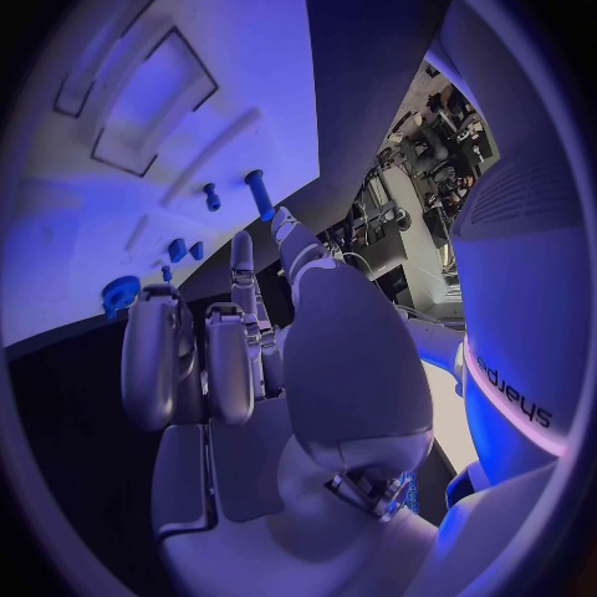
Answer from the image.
> Has the surface at <263, 193> got more than 10 centimeters of space between it and the camera? (yes/no)
Yes.
> What's the distance to the surface at <269, 123> from the camera position? Measure in cm.
The distance between the camera and the surface at <269, 123> comes out to 11.4 centimeters.
> 25 centimeters: is the surface at <233, 139> farther than that from the camera? (yes/no)
No.
> distance from camera to the surface at <432, 224>? Measure in cm.
The distance from the camera to the surface at <432, 224> is 221.9 centimeters.
> Give me the depth of the surface at <312, 173>. Measure in cm.
The surface at <312, 173> is at a depth of 23.1 centimeters.
> Which of the surface at <266, 239> and the surface at <419, 263> is the camera farther from?
In this photo, of the surface at <266, 239> and the surface at <419, 263>, the more distant one is the surface at <419, 263>.
> I need the actual distance from the surface at <419, 263> to the surface at <432, 224>, not the on-screen one. Measure in cm.
The distance separating the surface at <419, 263> and the surface at <432, 224> is roughly 60.5 centimeters.
